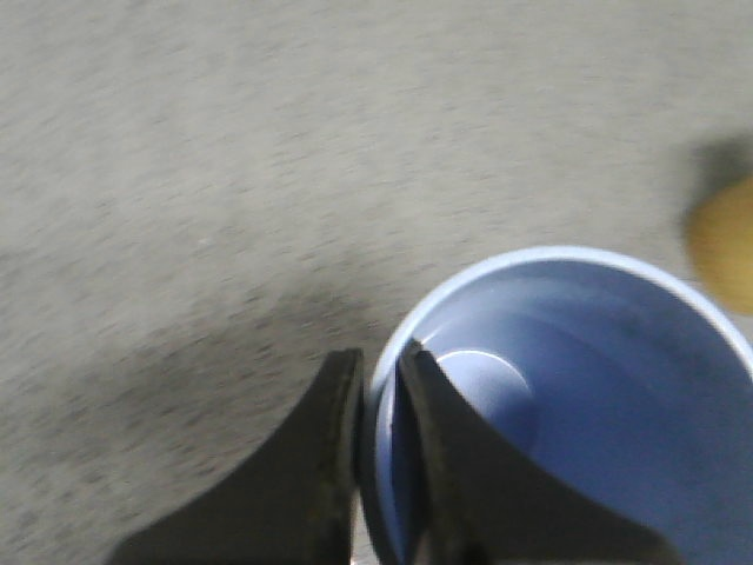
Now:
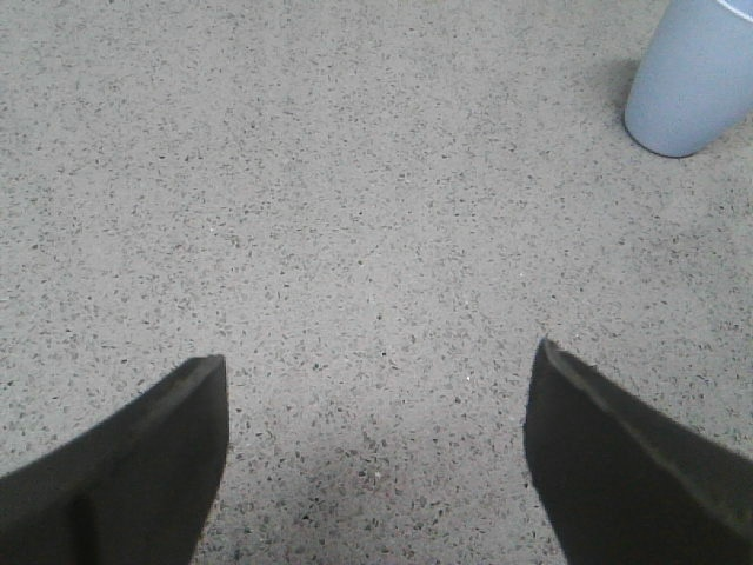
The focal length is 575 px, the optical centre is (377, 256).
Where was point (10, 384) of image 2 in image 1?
out of view
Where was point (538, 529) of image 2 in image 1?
out of view
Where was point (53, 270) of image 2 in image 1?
out of view
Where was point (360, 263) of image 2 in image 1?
out of view
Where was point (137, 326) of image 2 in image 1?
out of view
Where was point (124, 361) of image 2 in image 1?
out of view
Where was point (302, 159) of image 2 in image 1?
out of view
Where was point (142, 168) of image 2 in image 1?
out of view
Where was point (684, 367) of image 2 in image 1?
out of view
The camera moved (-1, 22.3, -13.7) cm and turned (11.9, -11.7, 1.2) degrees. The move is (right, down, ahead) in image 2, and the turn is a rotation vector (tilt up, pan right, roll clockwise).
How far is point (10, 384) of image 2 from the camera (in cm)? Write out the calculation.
In image 1: out of view, so can't triangulate
Depth by eye: about 25.2 cm
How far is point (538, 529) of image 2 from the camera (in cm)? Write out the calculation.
In image 1: out of view, so can't triangulate
Depth by eye: about 24.5 cm
